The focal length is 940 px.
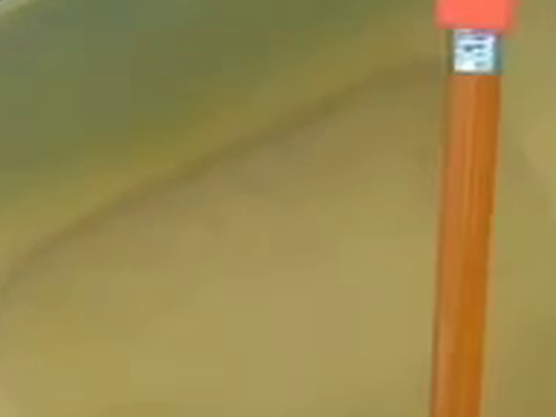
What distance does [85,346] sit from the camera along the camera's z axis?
0.175m

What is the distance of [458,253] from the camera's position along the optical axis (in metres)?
0.119

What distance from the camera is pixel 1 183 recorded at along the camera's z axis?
0.523 feet

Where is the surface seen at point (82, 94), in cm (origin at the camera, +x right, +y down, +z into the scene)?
(-2.8, -1.6, 14.4)

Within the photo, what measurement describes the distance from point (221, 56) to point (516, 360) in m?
0.074

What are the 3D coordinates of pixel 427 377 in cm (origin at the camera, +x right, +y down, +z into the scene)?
(2.7, 3.1, 16.7)

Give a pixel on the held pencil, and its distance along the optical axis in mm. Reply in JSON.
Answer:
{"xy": [456, 348], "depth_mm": 119}

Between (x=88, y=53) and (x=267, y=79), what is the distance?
4.4 cm

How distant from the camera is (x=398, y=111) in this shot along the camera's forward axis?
0.178 metres

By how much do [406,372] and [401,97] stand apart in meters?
0.051

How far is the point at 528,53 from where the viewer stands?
6.62 inches

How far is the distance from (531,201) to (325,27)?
49 mm

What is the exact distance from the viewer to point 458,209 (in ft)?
0.392

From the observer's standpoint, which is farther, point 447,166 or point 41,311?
point 41,311

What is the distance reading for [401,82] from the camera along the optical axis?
0.179 metres

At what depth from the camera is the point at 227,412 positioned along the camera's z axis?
0.556ft
